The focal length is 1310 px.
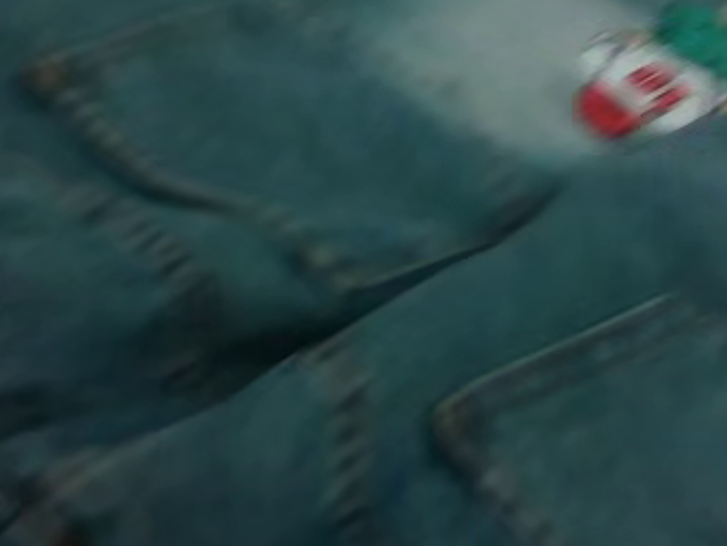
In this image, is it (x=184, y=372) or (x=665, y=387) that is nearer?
(x=184, y=372)

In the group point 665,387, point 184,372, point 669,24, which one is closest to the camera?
point 184,372

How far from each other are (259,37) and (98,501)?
0.612 feet

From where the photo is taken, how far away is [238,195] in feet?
1.16

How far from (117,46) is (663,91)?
0.21 m

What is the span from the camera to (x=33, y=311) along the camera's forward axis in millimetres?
297

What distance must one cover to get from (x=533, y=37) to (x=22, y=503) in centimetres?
28.5

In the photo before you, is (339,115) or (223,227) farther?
(339,115)

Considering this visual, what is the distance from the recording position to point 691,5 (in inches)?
21.53

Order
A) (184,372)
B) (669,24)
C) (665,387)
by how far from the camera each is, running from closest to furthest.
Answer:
(184,372) → (665,387) → (669,24)

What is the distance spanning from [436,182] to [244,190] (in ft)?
0.22

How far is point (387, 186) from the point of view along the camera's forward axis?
385 mm

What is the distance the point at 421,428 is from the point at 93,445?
0.08 meters

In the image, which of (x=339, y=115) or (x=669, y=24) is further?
(x=669, y=24)

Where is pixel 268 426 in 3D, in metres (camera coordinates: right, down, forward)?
(-0.021, 0.035, 0.297)

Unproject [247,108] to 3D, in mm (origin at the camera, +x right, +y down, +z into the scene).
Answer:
(-34, -48, 384)

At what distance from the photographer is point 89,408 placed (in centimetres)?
28.6

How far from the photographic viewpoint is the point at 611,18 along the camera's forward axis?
51.3cm

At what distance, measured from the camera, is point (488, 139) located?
422 mm

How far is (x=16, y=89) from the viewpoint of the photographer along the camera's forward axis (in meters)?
0.35

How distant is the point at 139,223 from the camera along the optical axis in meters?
0.32

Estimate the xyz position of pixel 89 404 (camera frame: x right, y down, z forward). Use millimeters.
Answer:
(-60, 29, 286)

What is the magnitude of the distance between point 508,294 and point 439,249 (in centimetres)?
2.5
